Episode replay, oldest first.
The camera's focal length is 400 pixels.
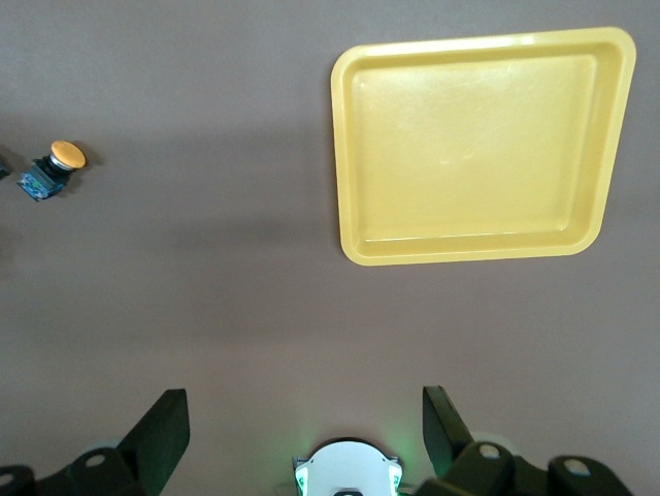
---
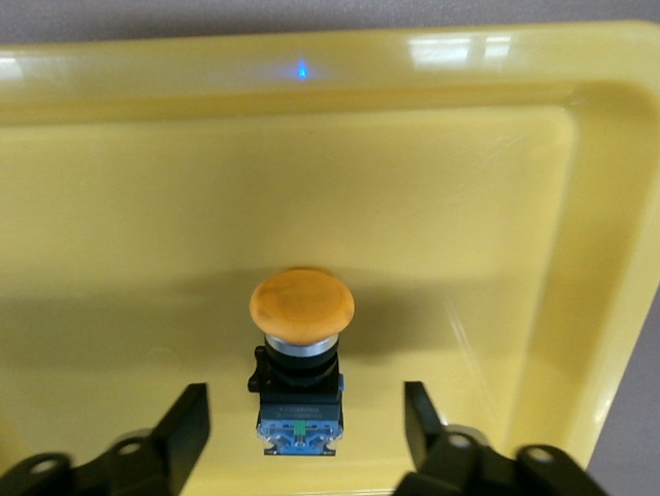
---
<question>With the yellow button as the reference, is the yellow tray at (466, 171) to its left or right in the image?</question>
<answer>Right</answer>
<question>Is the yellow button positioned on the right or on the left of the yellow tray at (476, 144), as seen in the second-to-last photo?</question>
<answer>Left</answer>
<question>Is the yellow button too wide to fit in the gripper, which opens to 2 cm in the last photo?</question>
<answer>Yes</answer>
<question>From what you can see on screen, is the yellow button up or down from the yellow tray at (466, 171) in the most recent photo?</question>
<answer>Down</answer>
